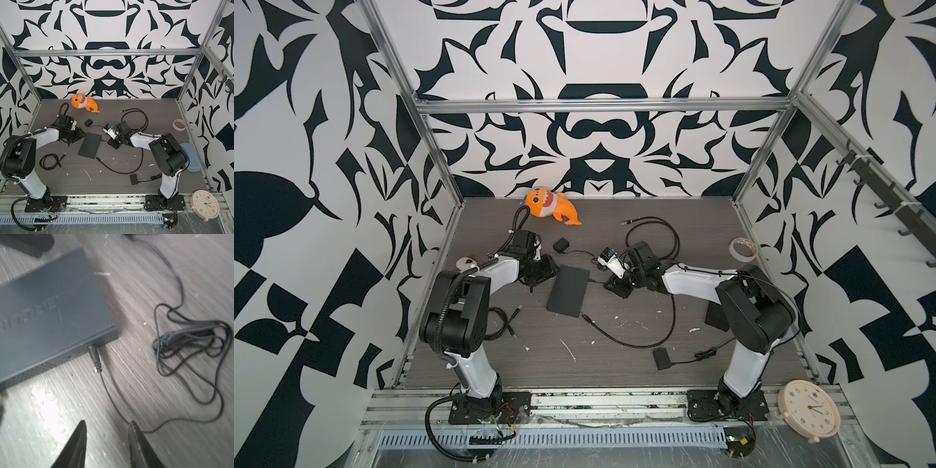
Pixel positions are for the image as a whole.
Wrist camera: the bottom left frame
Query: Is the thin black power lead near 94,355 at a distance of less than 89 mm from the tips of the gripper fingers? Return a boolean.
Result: True
